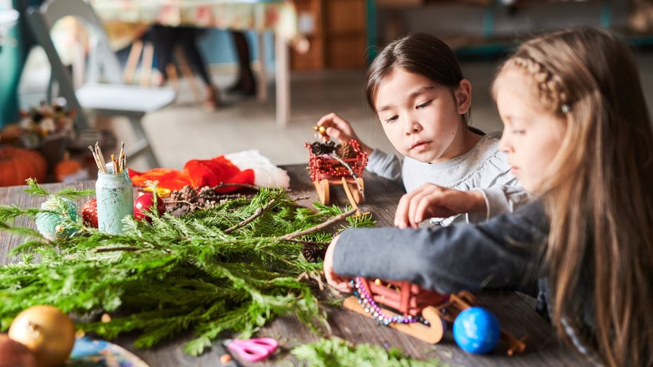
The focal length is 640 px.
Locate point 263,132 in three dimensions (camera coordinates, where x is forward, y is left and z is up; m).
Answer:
(4.38, 0.43, 0.35)

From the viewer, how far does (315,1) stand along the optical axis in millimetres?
6125

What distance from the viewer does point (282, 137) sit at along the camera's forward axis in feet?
13.9

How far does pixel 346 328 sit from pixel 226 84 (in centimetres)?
519

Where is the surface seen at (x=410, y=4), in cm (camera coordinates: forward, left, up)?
(622, -82, 175)

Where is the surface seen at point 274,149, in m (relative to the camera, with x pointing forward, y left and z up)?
(3.98, 0.32, 0.21)

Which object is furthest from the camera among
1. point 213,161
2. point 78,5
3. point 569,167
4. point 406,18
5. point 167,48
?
point 406,18

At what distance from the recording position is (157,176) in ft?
4.64

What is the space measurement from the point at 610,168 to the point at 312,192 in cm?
78

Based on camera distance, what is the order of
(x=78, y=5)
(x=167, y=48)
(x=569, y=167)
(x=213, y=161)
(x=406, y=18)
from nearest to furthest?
(x=569, y=167)
(x=213, y=161)
(x=78, y=5)
(x=167, y=48)
(x=406, y=18)

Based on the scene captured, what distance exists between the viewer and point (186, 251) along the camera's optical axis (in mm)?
920

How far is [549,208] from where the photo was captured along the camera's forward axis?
2.51ft

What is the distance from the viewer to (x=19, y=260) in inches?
41.3

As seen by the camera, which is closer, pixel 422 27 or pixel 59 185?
pixel 59 185

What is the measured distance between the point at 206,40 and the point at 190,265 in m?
5.47

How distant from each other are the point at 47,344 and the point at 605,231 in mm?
648

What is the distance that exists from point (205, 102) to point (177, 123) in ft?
1.66

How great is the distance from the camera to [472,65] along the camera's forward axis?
246 inches

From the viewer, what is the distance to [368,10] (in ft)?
20.3

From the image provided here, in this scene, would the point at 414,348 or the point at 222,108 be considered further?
the point at 222,108

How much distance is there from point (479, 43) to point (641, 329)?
19.1 feet

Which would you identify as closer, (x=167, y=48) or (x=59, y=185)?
(x=59, y=185)

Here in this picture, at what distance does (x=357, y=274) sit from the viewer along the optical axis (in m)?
0.86
